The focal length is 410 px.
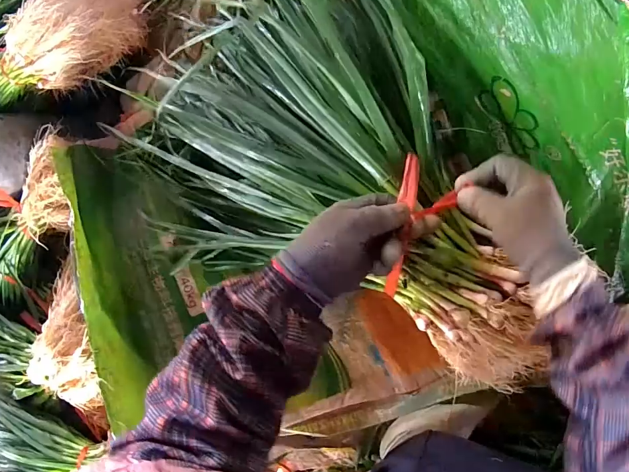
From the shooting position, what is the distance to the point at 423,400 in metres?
0.522

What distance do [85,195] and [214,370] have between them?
1.507 ft

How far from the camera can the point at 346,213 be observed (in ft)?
1.104

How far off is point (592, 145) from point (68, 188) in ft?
2.140

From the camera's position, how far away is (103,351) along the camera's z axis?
0.471m

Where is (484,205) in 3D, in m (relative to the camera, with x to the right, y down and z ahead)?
(0.141, -0.026, 0.319)

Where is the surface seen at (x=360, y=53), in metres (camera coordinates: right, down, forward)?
(0.046, -0.207, 0.428)

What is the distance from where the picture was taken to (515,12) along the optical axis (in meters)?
0.298

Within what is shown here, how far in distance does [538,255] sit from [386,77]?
0.821ft

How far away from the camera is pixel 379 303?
21.76 inches

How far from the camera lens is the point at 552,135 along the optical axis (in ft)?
1.159

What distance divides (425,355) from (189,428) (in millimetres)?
350

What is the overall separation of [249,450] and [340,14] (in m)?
0.467

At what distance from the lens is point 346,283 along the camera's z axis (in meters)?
0.339

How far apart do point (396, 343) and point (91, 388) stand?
1.470 feet

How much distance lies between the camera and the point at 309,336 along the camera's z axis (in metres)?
0.323

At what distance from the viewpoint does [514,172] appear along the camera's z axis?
1.016 ft

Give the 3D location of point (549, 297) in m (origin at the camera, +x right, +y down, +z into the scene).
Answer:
(0.177, 0.047, 0.270)
